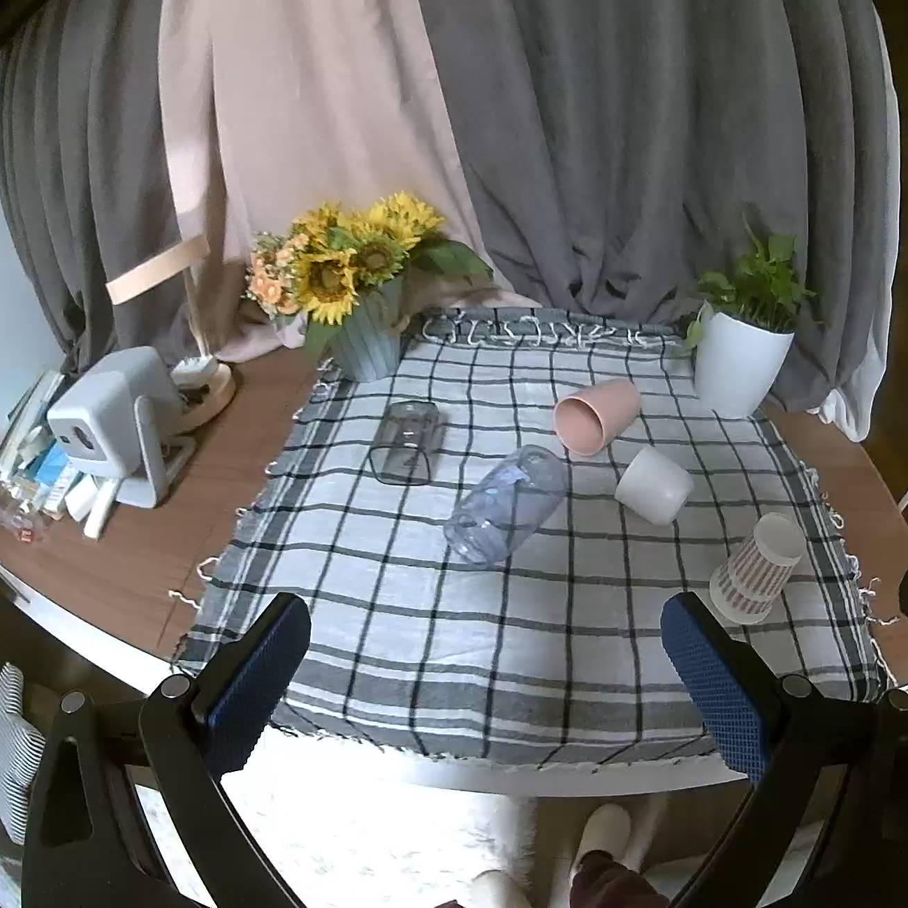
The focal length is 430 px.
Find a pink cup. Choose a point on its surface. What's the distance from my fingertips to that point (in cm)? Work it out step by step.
Where the fingertips would meet: pixel (484, 585), depth ≈ 13.1 cm
Pink cup: pixel (596, 414), depth ≈ 50.3 cm
Ahead = object depth - fingertip depth = 50.3 - 13.1 = 37.2 cm
Right of the fingertips ≈ 13.5 cm
Down from the fingertips ≈ -10.6 cm
Straight-line distance = √(ahead² + right² + down²) = √(37.2² + 13.5² + (-10.6)²) = 41.0 cm
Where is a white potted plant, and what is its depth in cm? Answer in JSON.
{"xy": [740, 335], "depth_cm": 45.9}
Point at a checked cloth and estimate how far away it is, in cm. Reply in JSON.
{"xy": [531, 660], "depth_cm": 33.1}
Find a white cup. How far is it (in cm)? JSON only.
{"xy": [655, 487], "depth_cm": 39.4}
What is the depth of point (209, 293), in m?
0.640
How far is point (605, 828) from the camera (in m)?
0.704
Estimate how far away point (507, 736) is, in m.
0.288
